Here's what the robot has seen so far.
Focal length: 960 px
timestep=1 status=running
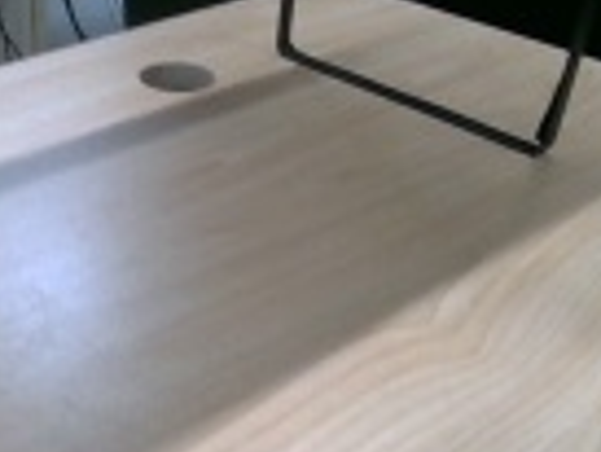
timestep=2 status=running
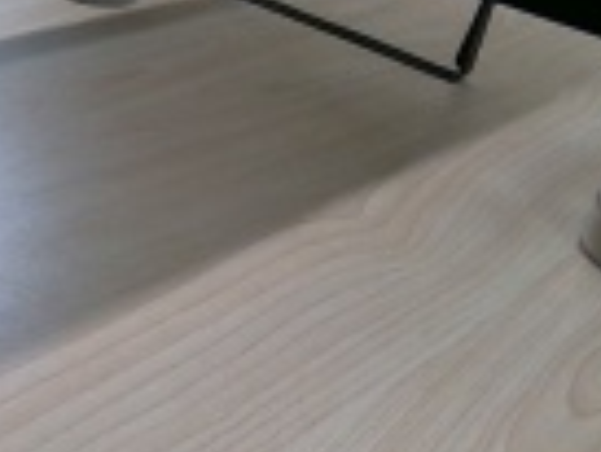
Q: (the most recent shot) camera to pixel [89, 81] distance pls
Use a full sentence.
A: Measured from the camera, pixel [89, 81] is 23.1 inches away.
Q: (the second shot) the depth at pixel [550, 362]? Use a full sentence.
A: Pixel [550, 362] is at a depth of 16.3 inches.
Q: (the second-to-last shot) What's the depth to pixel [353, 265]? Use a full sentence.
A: The distance between the lens and pixel [353, 265] is 21.2 inches.
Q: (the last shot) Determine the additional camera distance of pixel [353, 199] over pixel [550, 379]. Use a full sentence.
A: With pixel [550, 379] set to zero depth, pixel [353, 199] sits at 4.3 inches.
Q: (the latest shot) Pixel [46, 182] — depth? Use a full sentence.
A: The distance between the lens and pixel [46, 182] is 18.4 inches.
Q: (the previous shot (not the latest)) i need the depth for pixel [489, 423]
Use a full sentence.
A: Pixel [489, 423] sits 17.1 inches from the camera.
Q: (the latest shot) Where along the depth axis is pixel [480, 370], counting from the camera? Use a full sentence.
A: Measured from the camera, pixel [480, 370] is 15.8 inches away.
